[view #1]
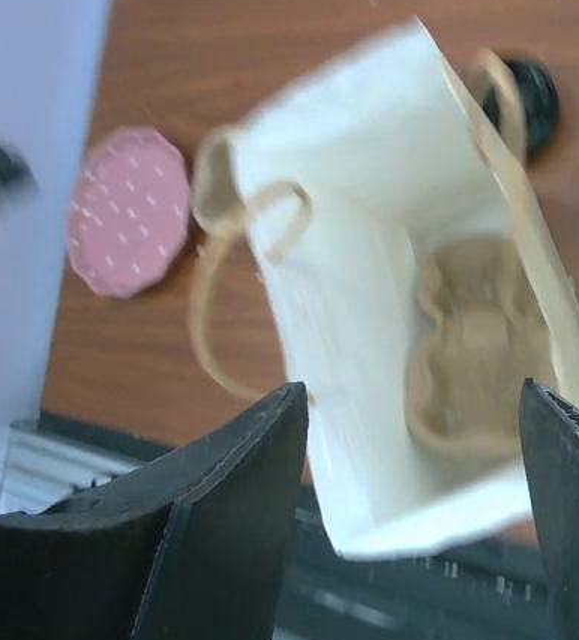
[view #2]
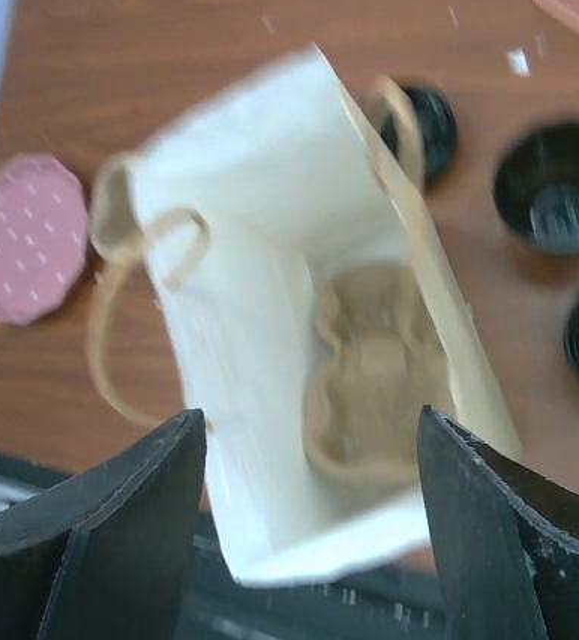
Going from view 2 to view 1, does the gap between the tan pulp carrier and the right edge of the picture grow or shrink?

shrink

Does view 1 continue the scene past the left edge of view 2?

yes

